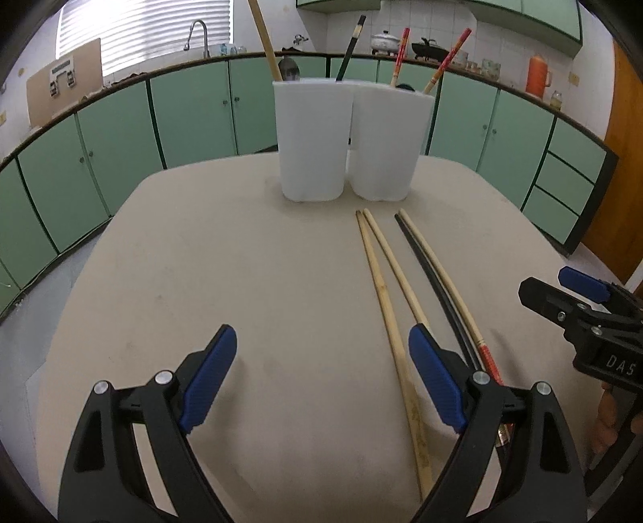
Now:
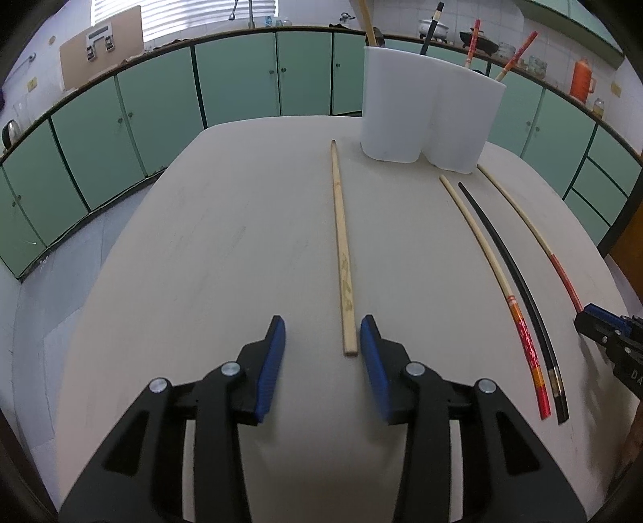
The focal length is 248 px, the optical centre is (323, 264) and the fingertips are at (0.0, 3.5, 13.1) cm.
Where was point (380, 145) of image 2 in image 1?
[297, 185]
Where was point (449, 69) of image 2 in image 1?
[366, 92]
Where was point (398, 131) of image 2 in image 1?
[314, 168]
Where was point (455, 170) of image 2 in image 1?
[385, 199]
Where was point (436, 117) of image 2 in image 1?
[356, 146]
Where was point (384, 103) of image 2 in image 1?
[297, 141]
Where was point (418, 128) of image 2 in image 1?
[337, 161]
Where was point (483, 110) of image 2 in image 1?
[409, 130]
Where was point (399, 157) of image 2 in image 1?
[320, 195]
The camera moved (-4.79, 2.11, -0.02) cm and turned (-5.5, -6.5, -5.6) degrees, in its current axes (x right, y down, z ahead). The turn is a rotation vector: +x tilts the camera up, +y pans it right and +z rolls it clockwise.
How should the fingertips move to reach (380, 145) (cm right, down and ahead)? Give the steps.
In image 1: (297, 185)
Lens distortion: too large to triangulate
Depth ≈ 23.0 cm
Right of the camera ≈ 5.9 cm
Down from the camera ≈ -12.3 cm
From the fingertips = (right, down, depth) - fingertips = (5.9, -12.3, 23.0) - (0.0, 3.5, 13.1) = (5.9, -15.8, 9.9) cm
Between the fingers? no
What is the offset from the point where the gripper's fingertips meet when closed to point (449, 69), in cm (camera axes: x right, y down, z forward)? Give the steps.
In image 1: (366, 92)
Lens distortion: too large to triangulate
Depth ≈ 15.2 cm
Right of the camera ≈ 11.7 cm
Down from the camera ≈ -17.9 cm
From the fingertips = (right, down, depth) - fingertips = (11.7, -17.9, 15.2) - (0.0, 3.5, 13.1) = (11.7, -21.4, 2.1) cm
Between the fingers? no
